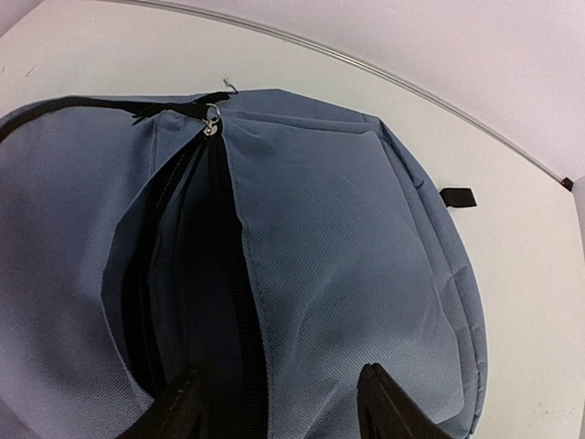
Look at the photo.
Input: how much left or right till im lined up with the bag at (216, 296)
[1] left by 4.0 cm
[2] right by 4.0 cm
Output: 1
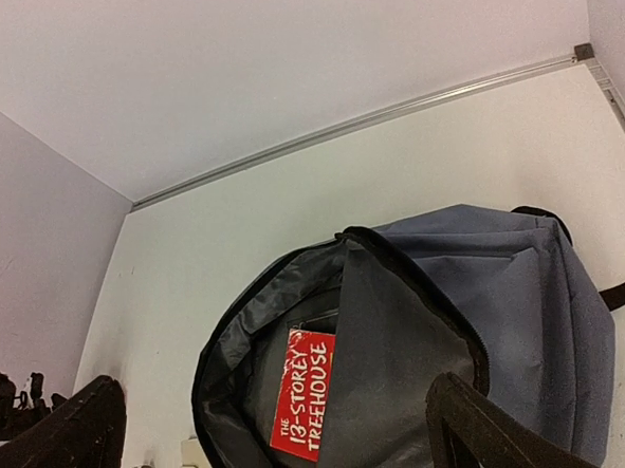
Input: how much left or right till im lined up with the bag at (478, 294)
[1] left by 17.7 cm
[2] right by 17.7 cm
Output: 2
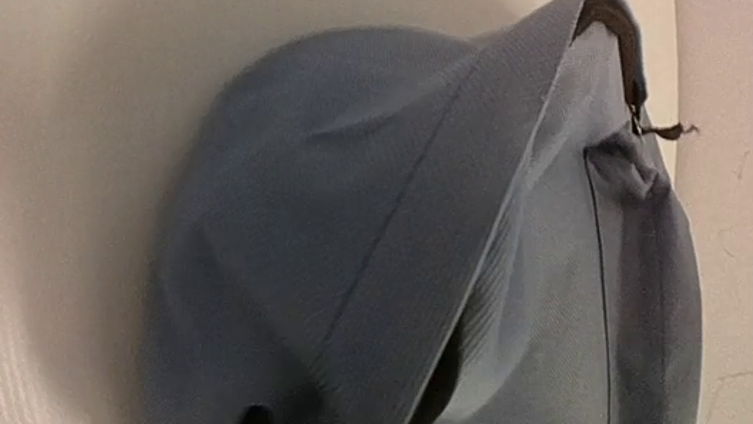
Input: how much left or right till im lined up with the bag at (425, 304)
[centimetres]
Output: right by 1.7 cm
